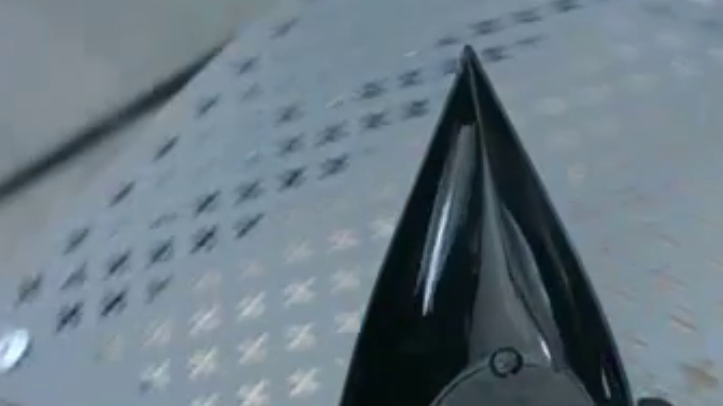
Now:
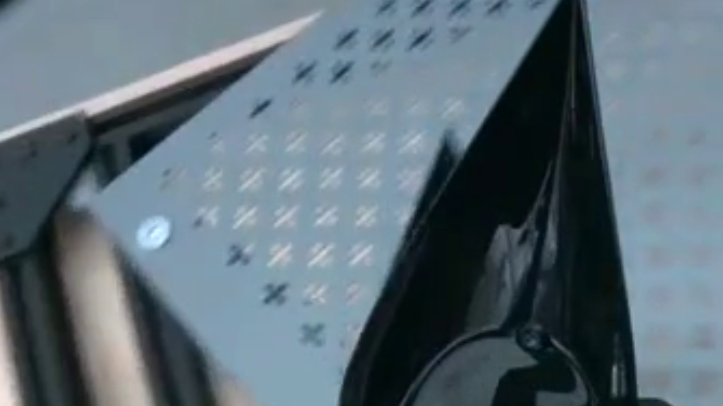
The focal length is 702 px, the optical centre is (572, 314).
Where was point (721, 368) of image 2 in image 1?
[697, 307]
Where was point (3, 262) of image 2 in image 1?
out of view
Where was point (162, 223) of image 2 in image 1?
[17, 337]
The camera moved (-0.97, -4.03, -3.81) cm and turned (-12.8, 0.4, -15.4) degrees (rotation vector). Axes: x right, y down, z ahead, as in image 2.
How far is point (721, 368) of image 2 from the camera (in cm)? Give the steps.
In image 1: (697, 307)
Lens distortion: small
Without the rotation = (697, 307) rotated by (12.8, -0.4, 15.4) degrees = (713, 183)
Parallax in y = 183 - 368 = -185 px
Pixels from centre = 183 - 314 = -131 px
Depth = (focal length * move down - pixels from centre * move ahead) / parallax = (702 * (-4.03) - (-131) * (-3.81)) / (-185) = (-2829.06 - 499.11) / (-185) = -3328.17 / (-185) = 18.0 cm
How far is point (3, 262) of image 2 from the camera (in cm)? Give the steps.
In image 1: out of view, so can't triangulate
Depth ≈ 32.2 cm
